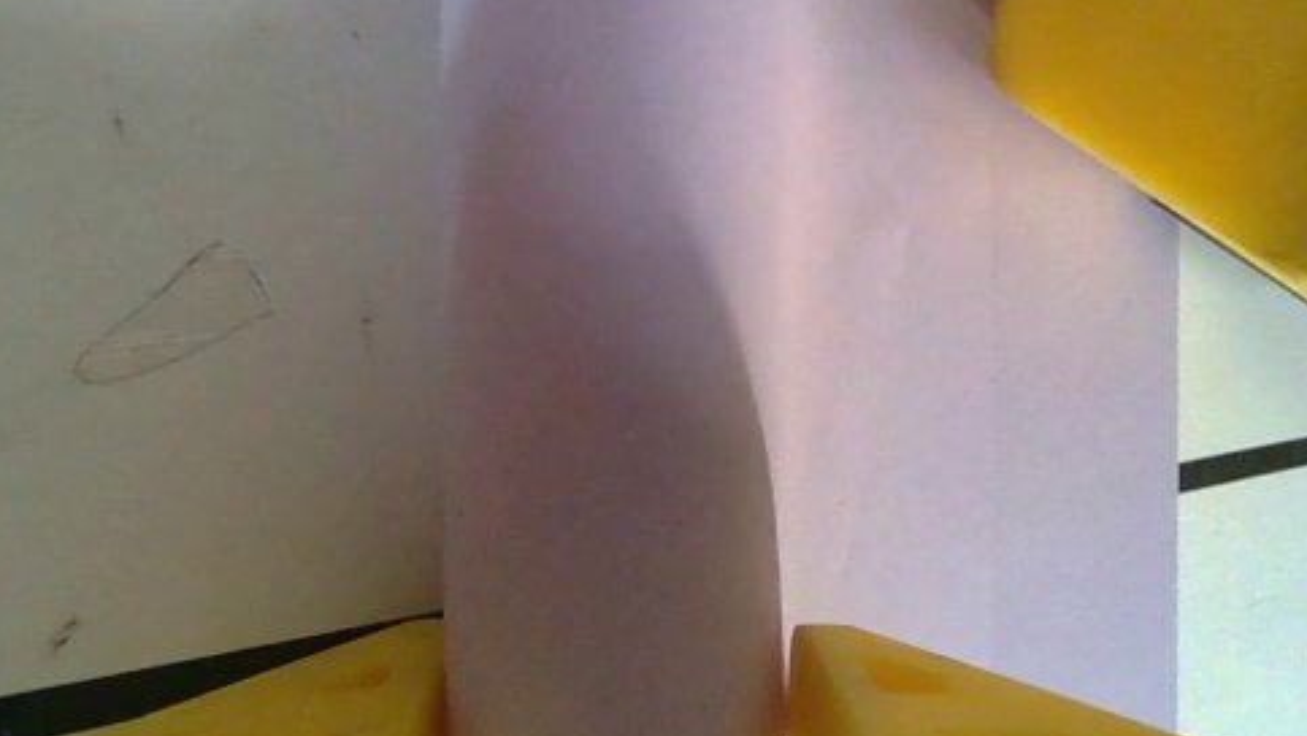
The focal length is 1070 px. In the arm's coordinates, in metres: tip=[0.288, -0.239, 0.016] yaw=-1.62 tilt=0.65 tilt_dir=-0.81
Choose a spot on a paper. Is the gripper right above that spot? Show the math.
Paper: at (818, 334)
Where the gripper would land: (628, 674)
Gap right in the picture: about 0.024 m
Gap up in the picture: about 0.029 m
Picture right, in the arm's axes = (cos(yaw), sin(yaw)) = (cos(-1.62), sin(-1.62)) = (-0.049, -0.999)
Picture up, in the arm's axes = (-sin(yaw), cos(yaw)) = (0.999, -0.049)
Move = gap right * picture right + gap up * picture up = 0.024 * (-0.049, -0.999) + 0.029 * (0.999, -0.049) = (0.028, -0.025) m
Goal = tip + move = (0.288, -0.239) + (0.028, -0.025) = (0.316, -0.264) m
Length of the move = sqrt(0.028^2 + (-0.025)^2) = 0.038 m
Lined up (within 0.02 m)? 0.038 >= 0.02, so no
